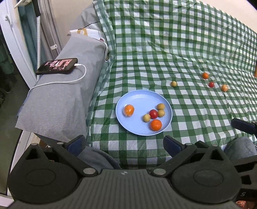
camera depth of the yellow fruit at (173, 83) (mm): 506
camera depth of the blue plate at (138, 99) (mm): 449
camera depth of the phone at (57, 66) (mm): 336
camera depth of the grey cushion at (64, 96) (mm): 294
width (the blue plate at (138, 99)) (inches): 7.7
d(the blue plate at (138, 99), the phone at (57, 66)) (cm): 31.8
